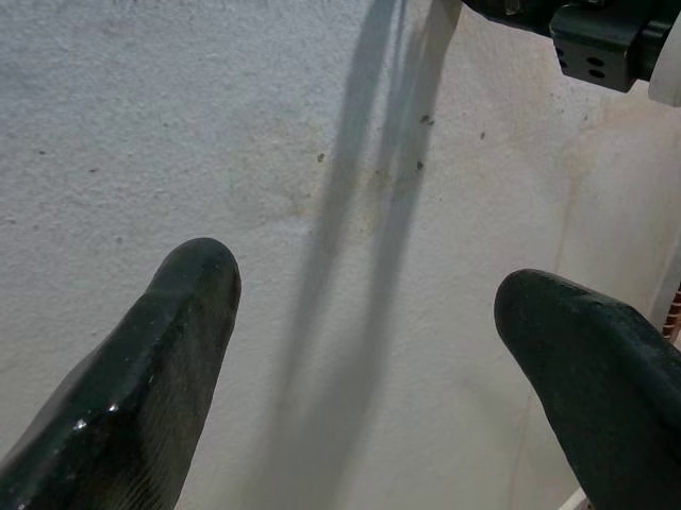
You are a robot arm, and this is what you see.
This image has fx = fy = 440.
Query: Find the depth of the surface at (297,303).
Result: 222 mm
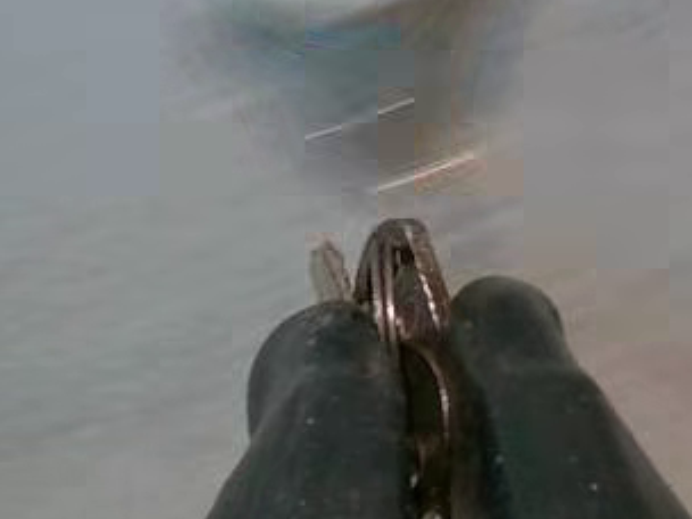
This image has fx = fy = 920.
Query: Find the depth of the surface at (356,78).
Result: 122 mm
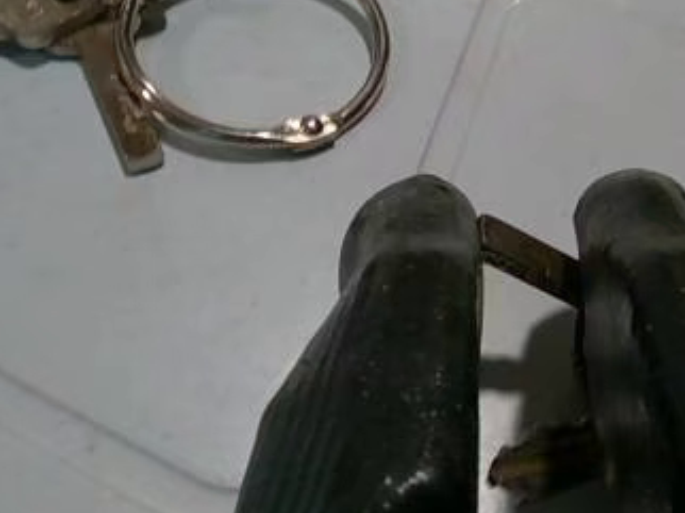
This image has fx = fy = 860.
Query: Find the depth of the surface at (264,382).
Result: 107 mm
